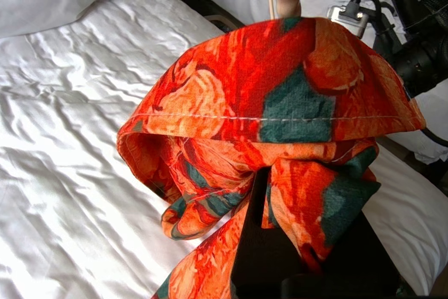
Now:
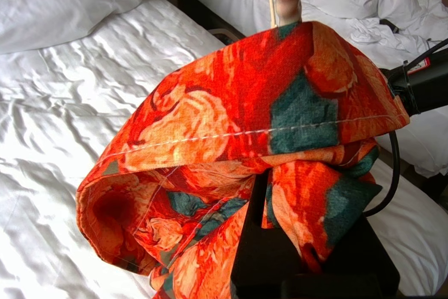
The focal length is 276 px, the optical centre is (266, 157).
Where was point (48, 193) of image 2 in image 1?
[38, 182]
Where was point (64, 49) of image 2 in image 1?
[52, 34]
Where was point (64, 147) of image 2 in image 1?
[54, 135]
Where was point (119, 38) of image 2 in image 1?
[110, 23]
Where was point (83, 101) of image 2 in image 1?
[73, 88]
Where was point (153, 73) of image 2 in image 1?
[145, 58]
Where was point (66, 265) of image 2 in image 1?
[58, 255]
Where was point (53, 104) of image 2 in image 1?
[41, 91]
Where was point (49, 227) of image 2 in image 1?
[40, 217]
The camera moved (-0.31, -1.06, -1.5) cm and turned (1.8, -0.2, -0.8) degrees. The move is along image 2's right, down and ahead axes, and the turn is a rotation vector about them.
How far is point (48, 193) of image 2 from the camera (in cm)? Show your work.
Match in image 1: (38, 182)
Lens distortion: small
Corrected for the turn = (38, 182) rotated by (-1.8, 0.2, 0.8) degrees = (39, 187)
Disparity in x = 39 - 48 = -9 px, too small to triangulate
Depth by eye ≈ 45.9 cm
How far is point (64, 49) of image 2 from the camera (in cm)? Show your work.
Match in image 1: (52, 34)
Lens distortion: small
Corrected for the turn = (52, 34) rotated by (-1.8, 0.2, 0.8) degrees = (58, 42)
Disparity in y = 42 - 49 = -7 px, too small to triangulate
Depth by eye ≈ 70.8 cm
